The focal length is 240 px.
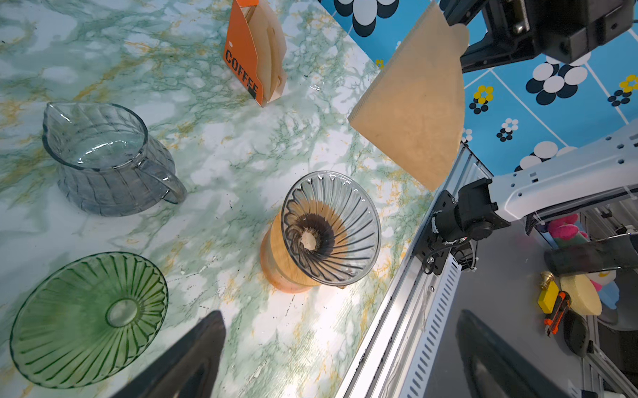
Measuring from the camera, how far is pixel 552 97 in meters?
0.495

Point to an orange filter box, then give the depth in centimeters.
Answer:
(254, 48), 38.4 centimeters

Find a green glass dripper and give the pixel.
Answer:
[89,320]

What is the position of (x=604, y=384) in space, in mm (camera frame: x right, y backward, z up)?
(685, -535, -422)

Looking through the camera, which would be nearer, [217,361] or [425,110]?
[217,361]

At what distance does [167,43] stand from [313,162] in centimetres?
31.9

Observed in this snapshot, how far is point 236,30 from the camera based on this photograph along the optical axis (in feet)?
1.293

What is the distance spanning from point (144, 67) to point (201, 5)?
19.7 centimetres

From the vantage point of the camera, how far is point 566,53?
12.6 centimetres

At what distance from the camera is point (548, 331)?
0.518 metres

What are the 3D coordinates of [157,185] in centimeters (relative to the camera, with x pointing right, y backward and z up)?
(-19.2, -30.4, 1.6)

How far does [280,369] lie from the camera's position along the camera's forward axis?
32.4cm

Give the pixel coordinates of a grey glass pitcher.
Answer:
(106, 158)

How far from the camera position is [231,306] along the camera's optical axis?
0.329 metres

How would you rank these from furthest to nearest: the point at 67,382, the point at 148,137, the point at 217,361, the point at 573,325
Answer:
the point at 573,325 > the point at 148,137 > the point at 67,382 > the point at 217,361

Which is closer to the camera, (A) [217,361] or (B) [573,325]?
(A) [217,361]

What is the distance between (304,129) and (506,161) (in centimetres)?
58.9

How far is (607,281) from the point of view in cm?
60.3

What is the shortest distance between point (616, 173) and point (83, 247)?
0.627 meters

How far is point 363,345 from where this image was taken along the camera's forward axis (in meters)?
0.371
